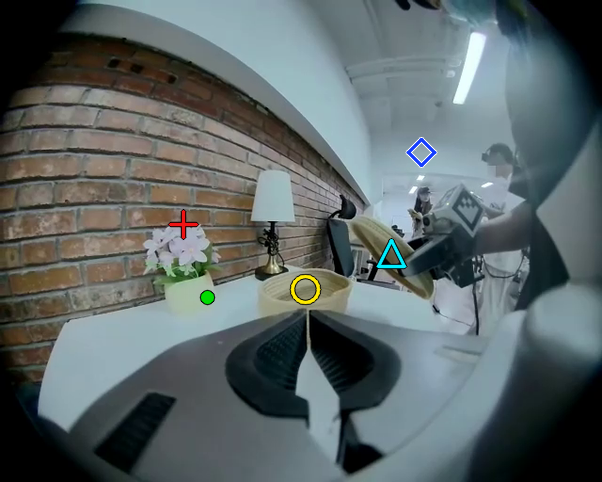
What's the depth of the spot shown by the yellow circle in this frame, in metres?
About 0.365 metres.
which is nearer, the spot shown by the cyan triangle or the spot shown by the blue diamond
The spot shown by the cyan triangle.
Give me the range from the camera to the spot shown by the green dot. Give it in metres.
About 0.299 metres.
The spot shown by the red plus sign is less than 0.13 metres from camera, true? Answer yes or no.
No.
